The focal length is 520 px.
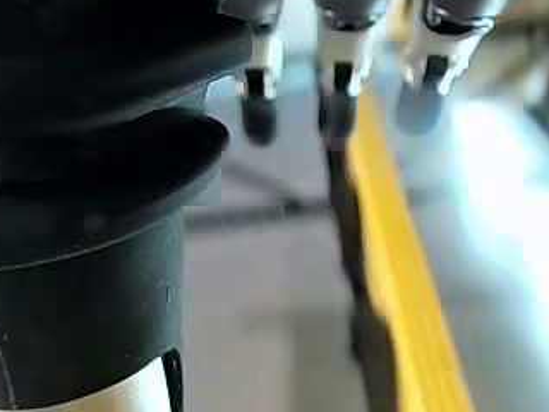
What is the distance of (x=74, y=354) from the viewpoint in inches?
3.00

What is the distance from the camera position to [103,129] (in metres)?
0.064

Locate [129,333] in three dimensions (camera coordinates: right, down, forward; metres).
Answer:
(-0.023, 0.020, 0.081)

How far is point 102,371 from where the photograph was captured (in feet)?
0.264

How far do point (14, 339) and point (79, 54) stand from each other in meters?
0.041

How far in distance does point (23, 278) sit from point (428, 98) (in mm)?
147

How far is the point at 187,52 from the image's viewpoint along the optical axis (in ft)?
0.213

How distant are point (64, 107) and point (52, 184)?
11 millimetres

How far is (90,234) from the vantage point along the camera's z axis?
6.5cm

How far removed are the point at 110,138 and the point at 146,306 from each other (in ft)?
0.094

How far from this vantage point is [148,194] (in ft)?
0.226

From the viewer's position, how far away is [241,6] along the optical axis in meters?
0.116

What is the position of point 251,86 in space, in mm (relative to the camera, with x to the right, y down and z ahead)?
(-8, -39, 167)

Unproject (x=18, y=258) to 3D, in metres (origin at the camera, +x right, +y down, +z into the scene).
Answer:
(-0.031, 0.006, 0.062)

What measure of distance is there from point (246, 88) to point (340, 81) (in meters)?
0.034

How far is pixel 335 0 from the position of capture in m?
0.131

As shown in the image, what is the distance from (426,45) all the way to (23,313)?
143mm

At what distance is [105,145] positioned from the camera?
0.066 meters
